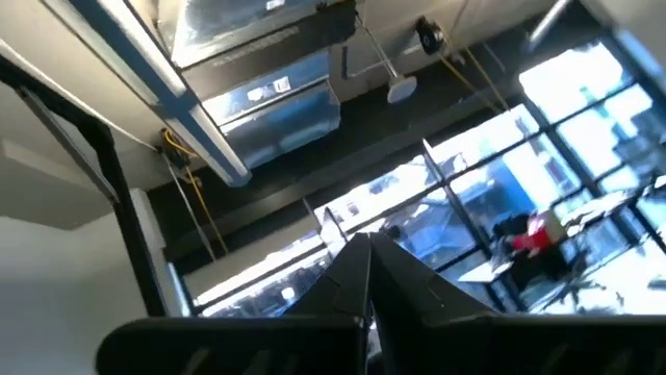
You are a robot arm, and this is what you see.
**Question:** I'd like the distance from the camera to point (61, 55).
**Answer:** 189.6 centimetres

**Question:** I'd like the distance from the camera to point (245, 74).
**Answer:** 231.9 centimetres

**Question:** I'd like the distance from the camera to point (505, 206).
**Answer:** 332.1 centimetres

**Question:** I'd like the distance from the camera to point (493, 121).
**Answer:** 349.2 centimetres

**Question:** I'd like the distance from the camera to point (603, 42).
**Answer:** 356.3 centimetres

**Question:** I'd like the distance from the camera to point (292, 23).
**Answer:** 218.6 centimetres

